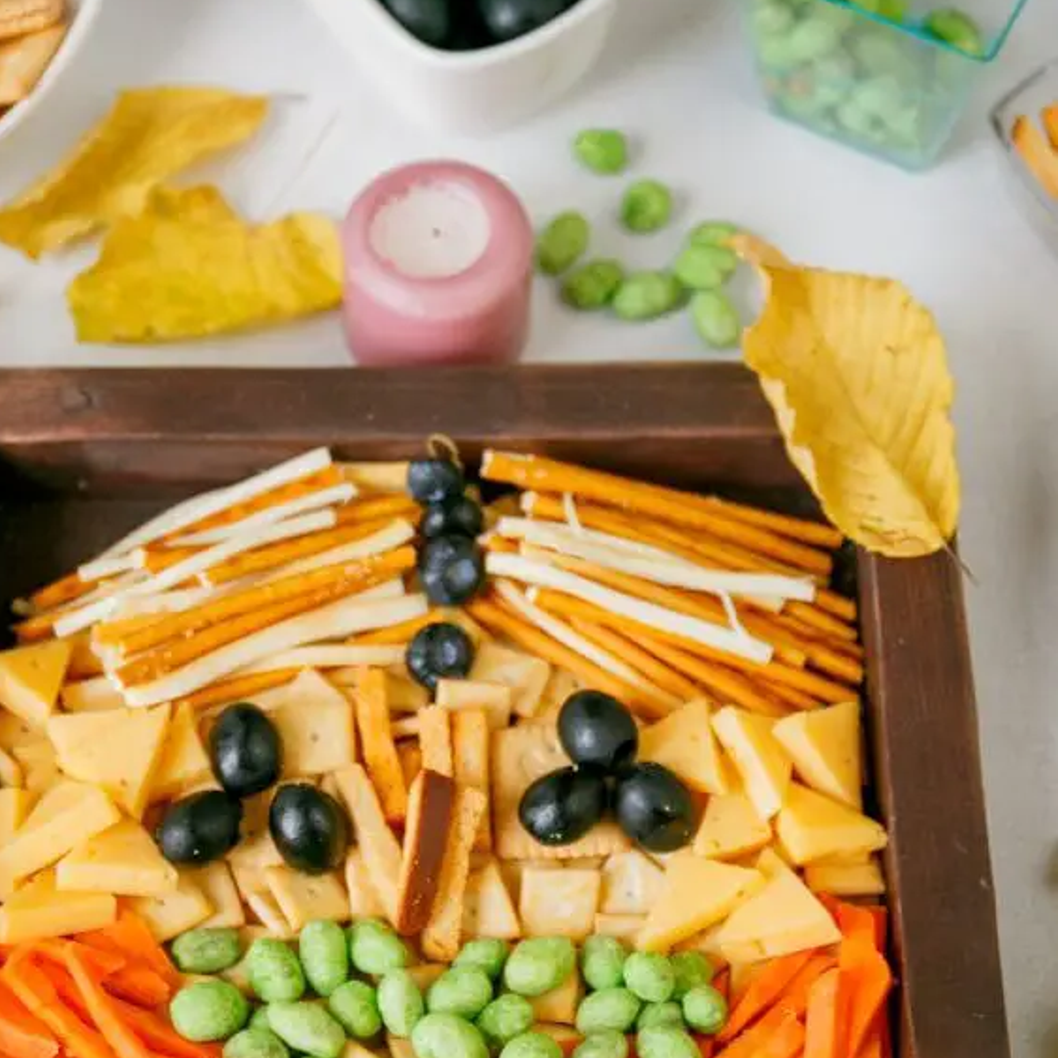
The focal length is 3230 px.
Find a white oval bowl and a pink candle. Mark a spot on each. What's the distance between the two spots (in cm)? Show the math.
White oval bowl: at (386, 38), depth ≈ 97.7 cm
Pink candle: at (435, 268), depth ≈ 95.0 cm
Difference across the image ≈ 7.4 cm
Depth difference = 97.7 − 95.0 = 2.7 cm
Distance = √(difference across the image² + depth difference²) = √(7.4² + 2.7²) = 7.9 cm
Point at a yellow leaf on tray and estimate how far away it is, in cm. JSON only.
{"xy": [859, 400], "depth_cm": 94.9}
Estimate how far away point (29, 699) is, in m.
0.91
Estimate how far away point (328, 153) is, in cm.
103.1
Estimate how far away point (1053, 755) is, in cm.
95.1
